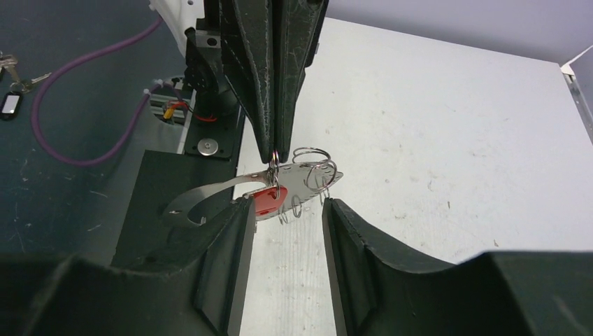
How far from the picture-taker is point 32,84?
451mm

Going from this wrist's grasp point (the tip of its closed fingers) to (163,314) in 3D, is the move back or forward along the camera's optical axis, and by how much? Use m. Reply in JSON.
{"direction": "back", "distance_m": 0.095}

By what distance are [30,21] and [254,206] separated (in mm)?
597

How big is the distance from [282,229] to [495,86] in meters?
0.560

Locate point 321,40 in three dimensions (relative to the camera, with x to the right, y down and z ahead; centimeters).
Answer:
(5.4, -25.2, 60.5)

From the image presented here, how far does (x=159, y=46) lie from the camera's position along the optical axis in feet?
1.716

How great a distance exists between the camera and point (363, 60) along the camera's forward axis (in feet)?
1.981

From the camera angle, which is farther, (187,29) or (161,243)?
(161,243)

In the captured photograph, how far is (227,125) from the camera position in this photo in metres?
0.474

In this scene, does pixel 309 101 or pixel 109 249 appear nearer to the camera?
pixel 109 249

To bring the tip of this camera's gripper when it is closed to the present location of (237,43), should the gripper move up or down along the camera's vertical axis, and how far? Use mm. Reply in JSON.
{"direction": "up", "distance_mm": 87}

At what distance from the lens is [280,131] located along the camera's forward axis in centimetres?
15.4

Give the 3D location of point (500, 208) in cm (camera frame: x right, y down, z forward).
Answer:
(35.0, 6.9, 51.1)

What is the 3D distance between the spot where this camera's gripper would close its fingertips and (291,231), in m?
0.289

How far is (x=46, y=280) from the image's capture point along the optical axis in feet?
0.105

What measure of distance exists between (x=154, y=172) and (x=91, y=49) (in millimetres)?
255

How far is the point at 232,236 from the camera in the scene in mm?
99

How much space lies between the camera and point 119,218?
394 mm

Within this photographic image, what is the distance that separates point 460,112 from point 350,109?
0.754ft

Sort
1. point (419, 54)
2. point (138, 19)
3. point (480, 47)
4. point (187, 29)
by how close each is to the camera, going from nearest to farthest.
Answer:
point (187, 29)
point (138, 19)
point (419, 54)
point (480, 47)

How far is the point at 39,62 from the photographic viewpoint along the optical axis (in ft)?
1.539

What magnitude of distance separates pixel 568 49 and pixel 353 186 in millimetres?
670

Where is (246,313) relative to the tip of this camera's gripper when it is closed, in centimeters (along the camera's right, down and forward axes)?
(-5.6, 16.3, 22.5)

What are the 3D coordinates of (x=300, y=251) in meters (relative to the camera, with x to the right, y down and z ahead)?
(0.008, 0.116, 0.419)

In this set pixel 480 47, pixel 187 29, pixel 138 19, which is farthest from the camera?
pixel 480 47

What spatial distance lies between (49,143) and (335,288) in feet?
1.569

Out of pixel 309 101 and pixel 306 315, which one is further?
pixel 309 101
